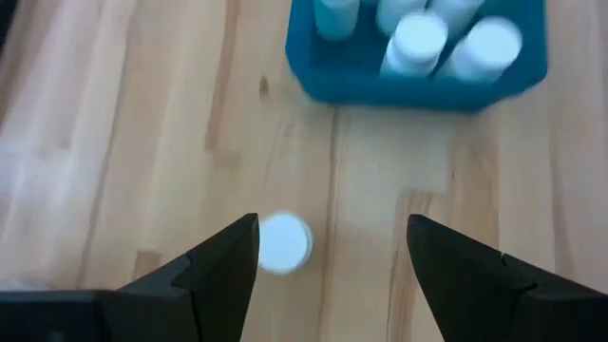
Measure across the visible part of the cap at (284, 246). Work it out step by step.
Actual size: about 3.9 cm
Opposite edges: (284, 274), (286, 212)
Apparent size = sqrt((286 - 284)^2 + (274 - 212)^2) = 62 px
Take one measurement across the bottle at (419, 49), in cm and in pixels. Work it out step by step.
Actual size: about 3.5 cm
Opposite edges: (392, 37), (438, 57)
Apparent size = sqrt((438 - 392)^2 + (57 - 37)^2) = 50 px
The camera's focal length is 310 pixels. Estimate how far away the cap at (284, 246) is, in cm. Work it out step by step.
Depth = focal length * actual size / apparent size = 310 * 3.9 / 62 = 19.5 cm
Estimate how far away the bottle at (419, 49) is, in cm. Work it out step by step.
Depth = focal length * actual size / apparent size = 310 * 3.5 / 50 = 21.7 cm
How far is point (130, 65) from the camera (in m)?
0.306
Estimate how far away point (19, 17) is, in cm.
32.3
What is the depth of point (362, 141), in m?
0.279
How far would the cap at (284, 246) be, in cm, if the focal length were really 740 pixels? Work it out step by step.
Depth = focal length * actual size / apparent size = 740 * 3.9 / 62 = 46.5 cm
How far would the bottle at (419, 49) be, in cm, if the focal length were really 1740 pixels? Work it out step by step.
Depth = focal length * actual size / apparent size = 1740 * 3.5 / 50 = 121.8 cm
